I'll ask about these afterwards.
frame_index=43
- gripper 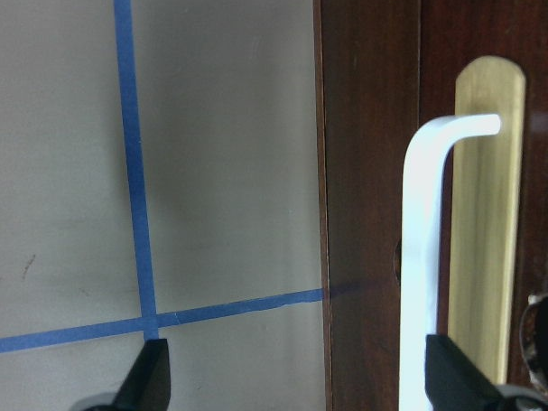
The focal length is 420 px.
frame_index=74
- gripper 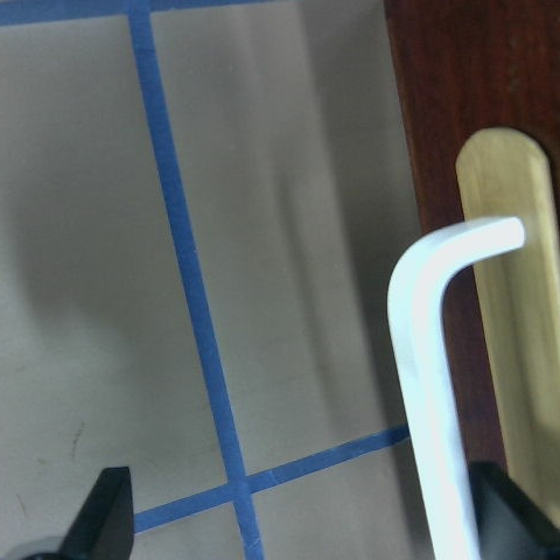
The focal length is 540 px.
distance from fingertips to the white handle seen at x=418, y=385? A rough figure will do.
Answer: The Euclidean distance from the gripper fingertips to the white handle seen at x=418, y=385 is 46 millimeters.
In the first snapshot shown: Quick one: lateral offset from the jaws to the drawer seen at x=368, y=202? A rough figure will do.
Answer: In the left-right direction, the drawer seen at x=368, y=202 is displaced from the claw by 51 millimeters to the right.
